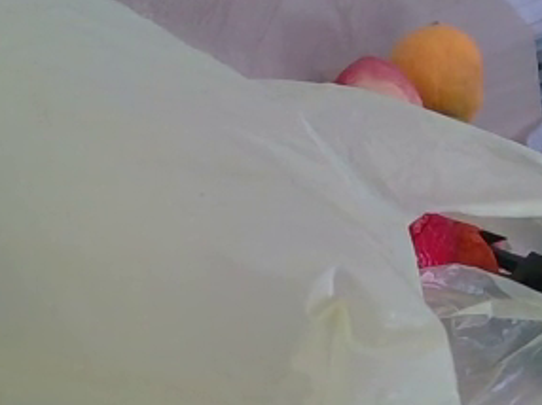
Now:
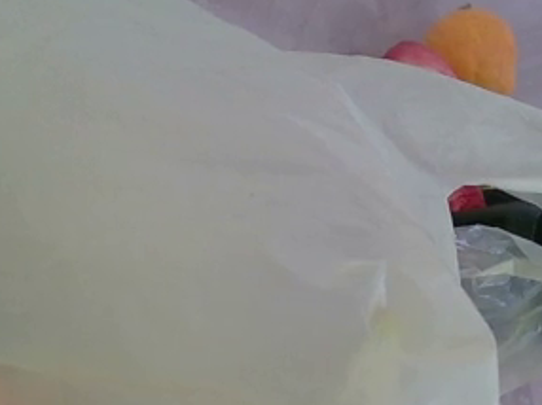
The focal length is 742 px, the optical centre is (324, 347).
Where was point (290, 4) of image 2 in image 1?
[245, 19]
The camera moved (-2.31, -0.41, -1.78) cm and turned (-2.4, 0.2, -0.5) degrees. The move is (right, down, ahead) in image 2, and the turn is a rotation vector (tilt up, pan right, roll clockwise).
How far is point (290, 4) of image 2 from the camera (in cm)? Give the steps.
In image 1: (245, 19)
Lens distortion: small
Corrected for the turn = (245, 19) rotated by (2.4, -0.2, 0.5) degrees = (244, -20)
Disparity in x = 244 − 290 = -46 px
Pixels from centre = 244 − 324 = -80 px
Depth = (focal length × move right − pixels from centre × move ahead) / disparity = (742 × (-2.31) − (-80) × (-1.78)) / (-46) = (-1714.02 − 142.4) / (-46) = -1856.42 / (-46) = 40.4 cm
